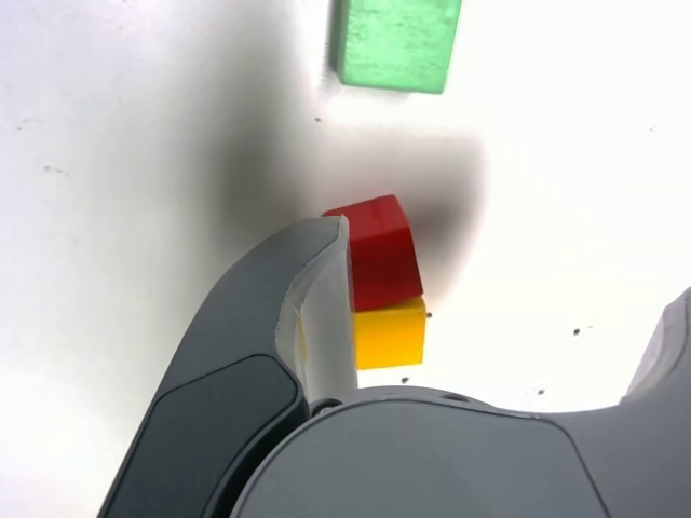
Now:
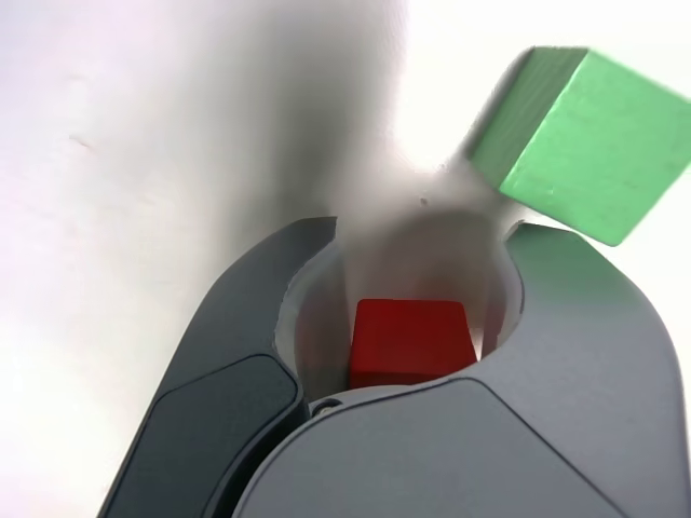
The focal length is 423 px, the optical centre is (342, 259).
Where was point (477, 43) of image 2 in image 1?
out of view
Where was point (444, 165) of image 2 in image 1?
[320, 85]
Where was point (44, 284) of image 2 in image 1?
[70, 292]
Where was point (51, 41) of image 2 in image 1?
[2, 100]
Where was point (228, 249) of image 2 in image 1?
[193, 211]
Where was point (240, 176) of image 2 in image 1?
[178, 150]
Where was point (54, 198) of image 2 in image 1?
[51, 220]
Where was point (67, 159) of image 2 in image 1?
[49, 186]
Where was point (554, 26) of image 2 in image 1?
out of view
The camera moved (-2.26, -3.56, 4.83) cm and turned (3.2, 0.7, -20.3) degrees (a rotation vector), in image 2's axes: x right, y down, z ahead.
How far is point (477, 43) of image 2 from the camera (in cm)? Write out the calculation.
Same point in image 1: out of view, so can't triangulate
Depth ≈ 13.4 cm
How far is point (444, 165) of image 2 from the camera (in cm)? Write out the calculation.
Same point in image 1: (320, 85)
Lens distortion: small
Corrected for the turn = (320, 85) rotated by (-3.2, -0.7, 20.3) degrees = (372, 114)
Shift in x = 372 - 444 = -72 px
Pixels from centre = 372 - 342 = 30 px
Depth = (focal length * move right - pixels from centre * move ahead) / shift = (423 * (-2.26) - 30 * 4.83) / (-72) = (-955.98 - 144.9) / (-72) = -1100.88 / (-72) = 15.3 cm
